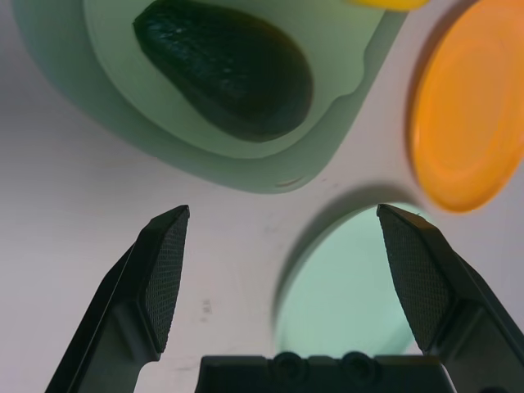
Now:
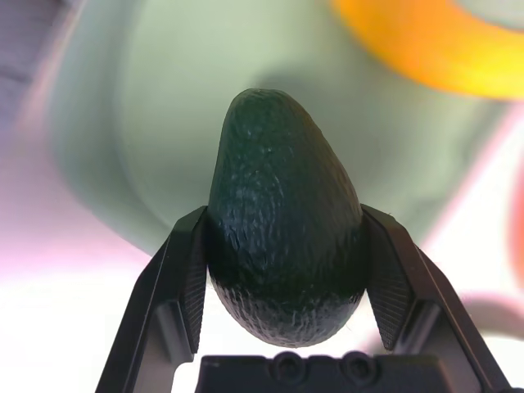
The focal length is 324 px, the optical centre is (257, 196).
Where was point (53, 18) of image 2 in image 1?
out of view
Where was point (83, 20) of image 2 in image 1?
out of view
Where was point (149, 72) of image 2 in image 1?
out of view
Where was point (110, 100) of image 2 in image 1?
out of view
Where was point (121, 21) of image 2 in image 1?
out of view
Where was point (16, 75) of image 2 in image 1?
out of view
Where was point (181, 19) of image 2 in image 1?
out of view
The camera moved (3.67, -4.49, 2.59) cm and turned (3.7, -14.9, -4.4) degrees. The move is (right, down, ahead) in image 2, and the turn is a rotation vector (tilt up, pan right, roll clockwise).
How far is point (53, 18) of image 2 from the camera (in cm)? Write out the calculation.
Match in image 1: out of view, so can't triangulate
Depth by eye ≈ 14.2 cm
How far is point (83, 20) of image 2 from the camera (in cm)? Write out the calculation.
Match in image 1: out of view, so can't triangulate
Depth by eye ≈ 14.2 cm
